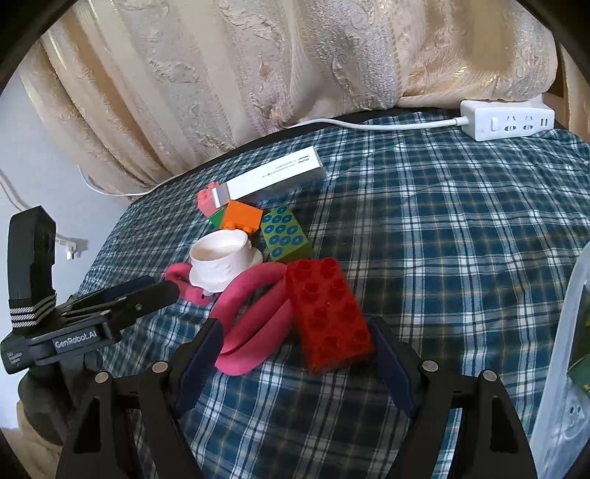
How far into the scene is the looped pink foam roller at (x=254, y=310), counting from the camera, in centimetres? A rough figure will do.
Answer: around 14 cm
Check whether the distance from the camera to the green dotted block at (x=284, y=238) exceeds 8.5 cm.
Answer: yes
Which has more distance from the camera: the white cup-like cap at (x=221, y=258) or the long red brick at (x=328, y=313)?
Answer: the white cup-like cap
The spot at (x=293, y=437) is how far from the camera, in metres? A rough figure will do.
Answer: around 0.10 m
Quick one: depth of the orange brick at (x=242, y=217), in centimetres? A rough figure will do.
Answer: around 19 cm
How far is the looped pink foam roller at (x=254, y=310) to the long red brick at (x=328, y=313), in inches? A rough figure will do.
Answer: around 2 in
